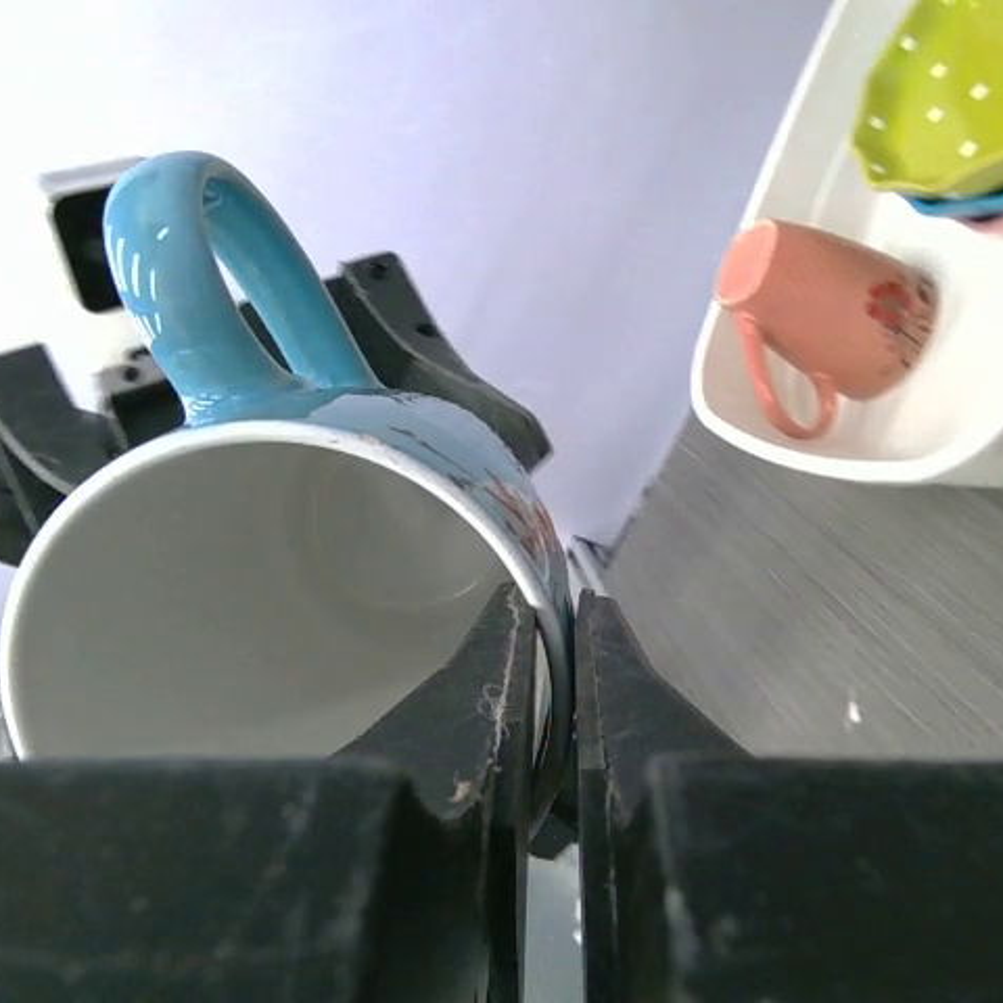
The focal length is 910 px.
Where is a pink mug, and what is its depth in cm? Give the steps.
Pixel: (834, 314)
Opposite edges: (714, 293), (906, 376)
Size in the image = √((906 - 714)² + (376 - 293)²) = 209 px
Physical size ≈ 11.6 cm
Distance = focal length × physical size / size in the image = 910 × 11.6 / 209 = 50.5 cm
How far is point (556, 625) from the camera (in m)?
0.121
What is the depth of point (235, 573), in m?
0.161
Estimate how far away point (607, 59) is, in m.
0.677
